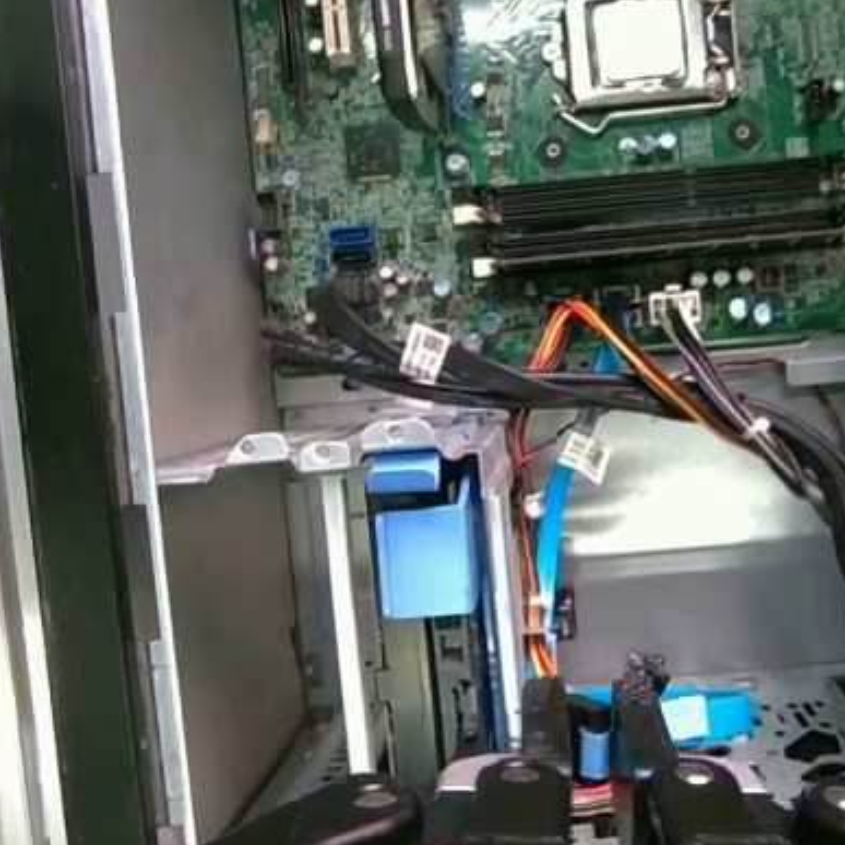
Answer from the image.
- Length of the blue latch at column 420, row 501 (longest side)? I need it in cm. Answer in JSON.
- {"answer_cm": 4.0}
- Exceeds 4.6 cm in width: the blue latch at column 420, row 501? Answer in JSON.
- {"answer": false}
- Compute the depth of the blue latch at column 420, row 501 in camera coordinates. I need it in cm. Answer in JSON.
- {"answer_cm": 21.0}
